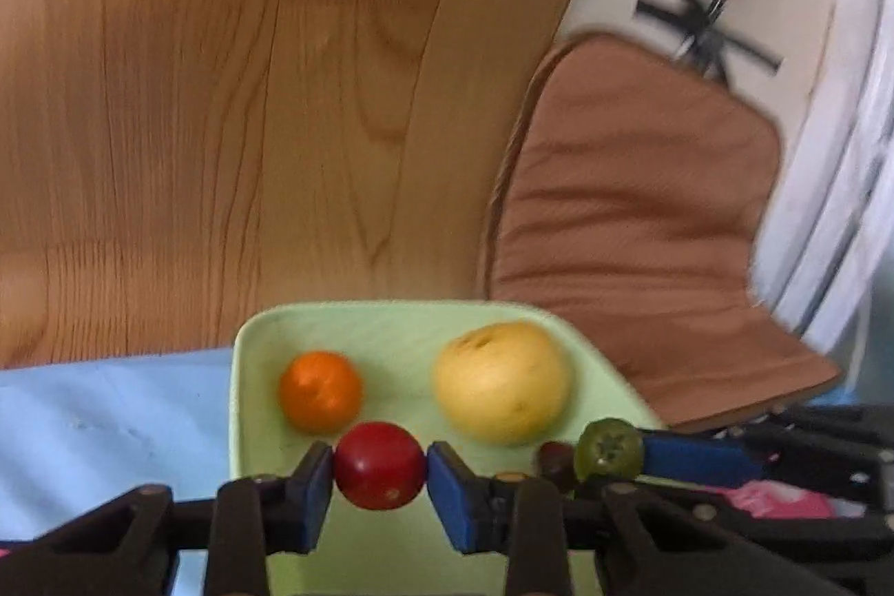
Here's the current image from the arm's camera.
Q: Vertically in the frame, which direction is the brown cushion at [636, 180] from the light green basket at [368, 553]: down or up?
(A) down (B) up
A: (B) up
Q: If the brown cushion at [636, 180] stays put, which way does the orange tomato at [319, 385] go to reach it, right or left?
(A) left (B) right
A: (B) right
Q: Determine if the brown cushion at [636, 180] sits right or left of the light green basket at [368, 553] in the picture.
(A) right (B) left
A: (A) right
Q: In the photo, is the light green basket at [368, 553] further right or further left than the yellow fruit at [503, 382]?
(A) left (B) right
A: (A) left
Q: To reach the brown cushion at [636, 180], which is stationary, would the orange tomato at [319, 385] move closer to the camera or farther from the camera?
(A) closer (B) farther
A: (B) farther
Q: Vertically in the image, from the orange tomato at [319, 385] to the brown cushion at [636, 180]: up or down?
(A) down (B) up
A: (B) up
